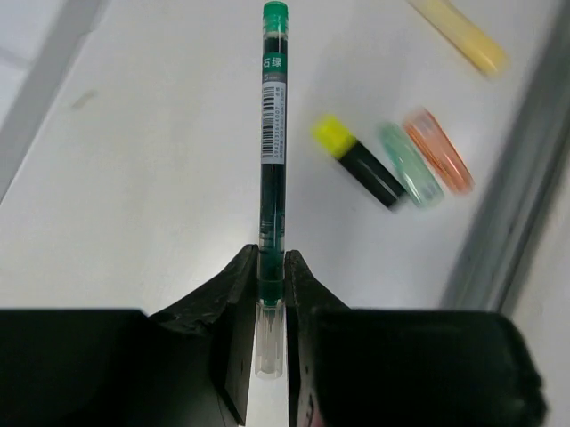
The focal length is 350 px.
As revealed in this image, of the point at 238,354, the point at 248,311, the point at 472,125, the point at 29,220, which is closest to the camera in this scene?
the point at 238,354

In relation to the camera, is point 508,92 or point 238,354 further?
point 508,92

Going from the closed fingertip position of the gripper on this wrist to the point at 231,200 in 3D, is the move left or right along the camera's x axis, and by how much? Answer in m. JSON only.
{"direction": "left", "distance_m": 0.044}

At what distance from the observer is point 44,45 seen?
11.46 inches

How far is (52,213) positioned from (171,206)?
109 millimetres

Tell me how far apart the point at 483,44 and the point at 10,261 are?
0.482m

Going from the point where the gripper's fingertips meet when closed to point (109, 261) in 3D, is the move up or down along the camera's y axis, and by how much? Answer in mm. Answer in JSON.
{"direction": "down", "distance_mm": 24}

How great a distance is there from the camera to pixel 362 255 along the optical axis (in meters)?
0.328

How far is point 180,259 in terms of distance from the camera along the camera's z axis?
321mm

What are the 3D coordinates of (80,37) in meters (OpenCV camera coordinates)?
(-0.189, -0.166, 0.320)

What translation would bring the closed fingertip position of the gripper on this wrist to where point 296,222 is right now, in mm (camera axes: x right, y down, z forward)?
(16, -11, 178)

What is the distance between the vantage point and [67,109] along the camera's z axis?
32.3 cm

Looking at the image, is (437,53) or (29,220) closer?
(29,220)

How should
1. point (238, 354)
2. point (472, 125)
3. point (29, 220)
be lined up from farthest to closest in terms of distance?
point (472, 125) → point (29, 220) → point (238, 354)

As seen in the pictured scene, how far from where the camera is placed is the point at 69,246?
0.317 m

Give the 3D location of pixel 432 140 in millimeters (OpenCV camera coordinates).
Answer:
(137, -71, 324)

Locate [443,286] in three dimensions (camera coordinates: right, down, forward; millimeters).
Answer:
(151, 66, 331)

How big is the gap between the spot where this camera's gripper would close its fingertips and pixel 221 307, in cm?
6.7

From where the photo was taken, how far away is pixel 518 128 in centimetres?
34.3

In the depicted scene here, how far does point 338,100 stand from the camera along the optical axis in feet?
1.098

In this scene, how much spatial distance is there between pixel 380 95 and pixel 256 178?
5.68 inches

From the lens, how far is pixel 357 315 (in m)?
0.033

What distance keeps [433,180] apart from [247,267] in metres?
0.258

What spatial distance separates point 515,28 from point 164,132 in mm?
361

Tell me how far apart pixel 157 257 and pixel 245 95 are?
0.172 metres

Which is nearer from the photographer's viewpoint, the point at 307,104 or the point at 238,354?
the point at 238,354

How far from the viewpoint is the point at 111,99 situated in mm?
325
